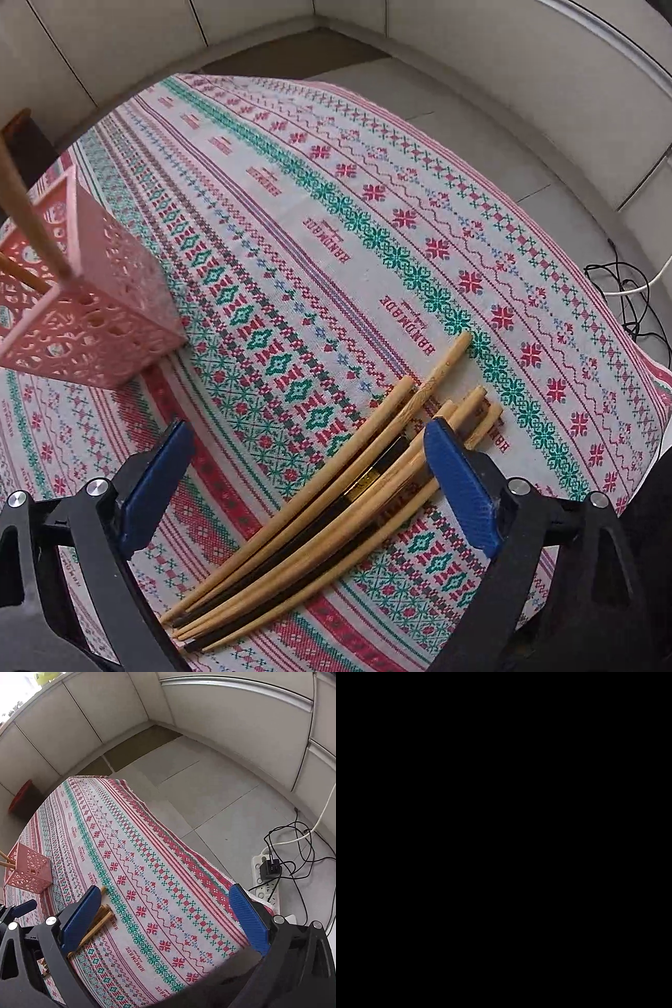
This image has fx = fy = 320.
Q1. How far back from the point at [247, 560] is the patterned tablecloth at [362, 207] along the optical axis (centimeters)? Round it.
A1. 6

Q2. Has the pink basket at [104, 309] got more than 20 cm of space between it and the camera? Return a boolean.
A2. False

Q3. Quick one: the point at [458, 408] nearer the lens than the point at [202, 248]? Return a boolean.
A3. True

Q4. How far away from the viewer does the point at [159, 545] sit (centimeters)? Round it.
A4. 14

